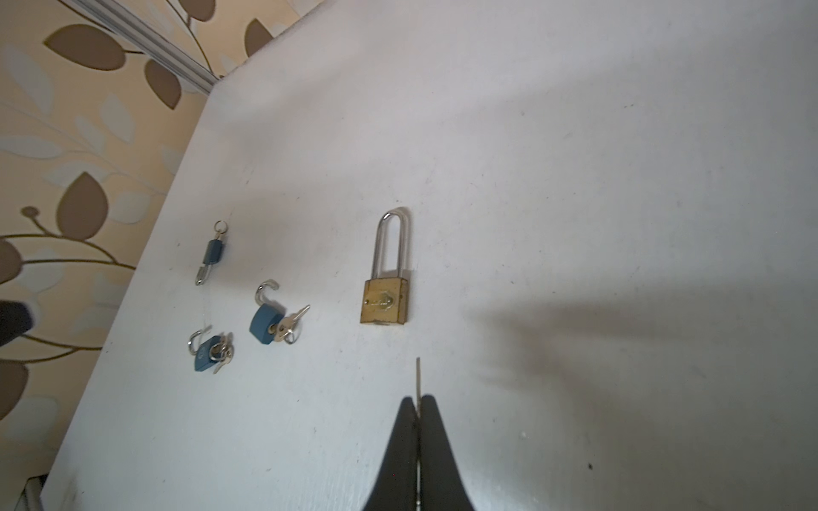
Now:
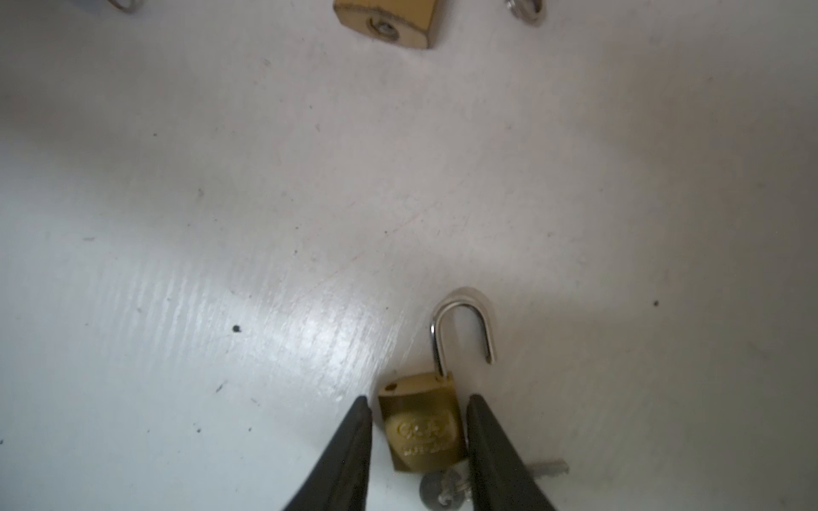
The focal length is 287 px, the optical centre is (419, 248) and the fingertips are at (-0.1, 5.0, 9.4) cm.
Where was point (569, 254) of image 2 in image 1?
[513, 431]
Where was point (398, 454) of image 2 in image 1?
out of view
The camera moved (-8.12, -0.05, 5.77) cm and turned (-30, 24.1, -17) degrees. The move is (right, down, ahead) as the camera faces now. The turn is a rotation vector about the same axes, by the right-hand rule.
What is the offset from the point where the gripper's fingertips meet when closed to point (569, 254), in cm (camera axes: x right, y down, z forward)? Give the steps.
In image 1: (513, 431)
Lens distortion: small
With the camera's turn undone = (513, 431) rotated by (30, -24.1, 17) degrees = (356, 259)
Shift in x = 356 − 569 = -213 px
Pixels from centre = 356 − 419 = -63 px
Depth = (focal length × move right − pixels from centre × move ahead) / shift = (287 × (-8.12) − (-63) × 5.77) / (-213) = (-2330.44 − (-363.51)) / (-213) = -1966.93 / (-213) = 9.2 cm
Right of the camera = (x − centre x) × depth / focal length = (569 − 419) × 9.2 / 287 = 4.8 cm
Down from the camera = (y − centre y) × depth / focal length = (254 − 248) × 9.2 / 287 = 0.2 cm
Offset = (right, down, depth) − fingertips = (4.8, 0.2, 9.2) − (-0.1, 5.0, 9.4) = (4.9, -4.8, -0.2) cm
If I closed now, would that point be between the fingertips? no
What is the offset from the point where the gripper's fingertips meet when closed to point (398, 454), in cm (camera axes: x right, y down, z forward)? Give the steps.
In image 1: out of view, so can't triangulate
Depth ≈ 8.7 cm
Right of the camera ≈ -0.6 cm
Down from the camera ≈ 5.9 cm
Offset = (right, down, depth) − fingertips = (-0.6, 5.9, 8.7) − (-0.1, 5.0, 9.4) = (-0.5, 0.9, -0.7) cm
If I closed now, would that point be between the fingertips? yes
